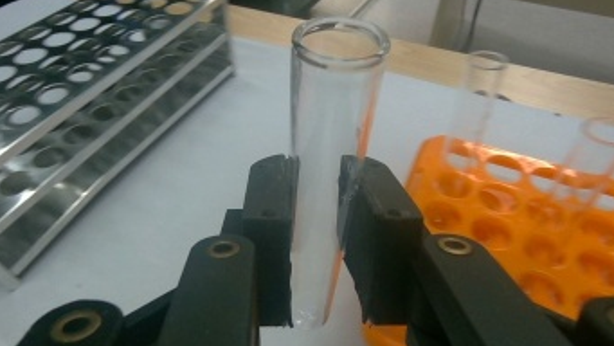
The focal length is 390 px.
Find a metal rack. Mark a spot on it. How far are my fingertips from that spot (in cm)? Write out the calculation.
Where the fingertips would meet: at (318, 215), depth ~ 11.2 cm
Metal rack: at (35, 118), depth ~ 20.5 cm
Ahead = object depth - fingertip depth = 20.5 - 11.2 = 9.3 cm
Right of the fingertips ~ -14.2 cm
Down from the fingertips ~ -4.6 cm
Total distance = sqrt(ahead**2 + right**2 + down**2) = sqrt(9.3**2 + (-14.2)**2 + (-4.6)**2) = 17.6 cm
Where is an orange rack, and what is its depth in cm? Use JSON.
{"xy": [578, 258], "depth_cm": 17.2}
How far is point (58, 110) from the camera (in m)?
0.209
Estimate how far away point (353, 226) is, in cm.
9.1
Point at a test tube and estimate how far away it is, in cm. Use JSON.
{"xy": [334, 110], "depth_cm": 7.7}
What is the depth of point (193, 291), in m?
0.063
